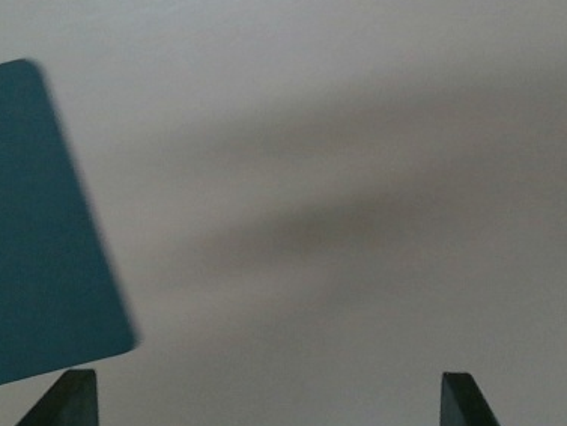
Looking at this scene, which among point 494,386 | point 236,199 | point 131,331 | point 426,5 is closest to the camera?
point 426,5

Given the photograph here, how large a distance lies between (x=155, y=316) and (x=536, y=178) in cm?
28.0

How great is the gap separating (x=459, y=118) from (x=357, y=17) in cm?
9.5

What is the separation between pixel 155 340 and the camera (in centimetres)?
42.2

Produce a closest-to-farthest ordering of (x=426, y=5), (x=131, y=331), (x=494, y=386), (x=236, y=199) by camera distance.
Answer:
1. (x=426, y=5)
2. (x=236, y=199)
3. (x=131, y=331)
4. (x=494, y=386)

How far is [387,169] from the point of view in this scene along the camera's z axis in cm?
38.7

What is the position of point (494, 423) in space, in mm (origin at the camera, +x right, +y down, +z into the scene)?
(44, 44, 123)

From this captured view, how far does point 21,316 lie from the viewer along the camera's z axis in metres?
0.411

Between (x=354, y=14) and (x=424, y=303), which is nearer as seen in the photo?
(x=354, y=14)

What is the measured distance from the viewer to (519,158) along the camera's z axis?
38.8 centimetres

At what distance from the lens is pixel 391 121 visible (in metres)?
0.377

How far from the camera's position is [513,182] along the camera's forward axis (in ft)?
1.290

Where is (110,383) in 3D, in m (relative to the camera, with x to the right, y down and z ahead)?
(-0.123, 0.120, 0.432)

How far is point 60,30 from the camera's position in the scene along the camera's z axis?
352mm

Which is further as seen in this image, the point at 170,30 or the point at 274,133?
the point at 274,133

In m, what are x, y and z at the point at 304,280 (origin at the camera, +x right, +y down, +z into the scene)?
(0.015, 0.046, 0.411)

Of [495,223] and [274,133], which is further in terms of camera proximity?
[495,223]

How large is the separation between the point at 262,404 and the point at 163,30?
0.897ft

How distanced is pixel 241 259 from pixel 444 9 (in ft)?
0.694

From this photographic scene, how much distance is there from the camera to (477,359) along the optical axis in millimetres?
437

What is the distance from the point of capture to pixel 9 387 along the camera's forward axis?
42.9 centimetres

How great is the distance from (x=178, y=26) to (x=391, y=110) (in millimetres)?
145

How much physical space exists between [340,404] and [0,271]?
257 mm
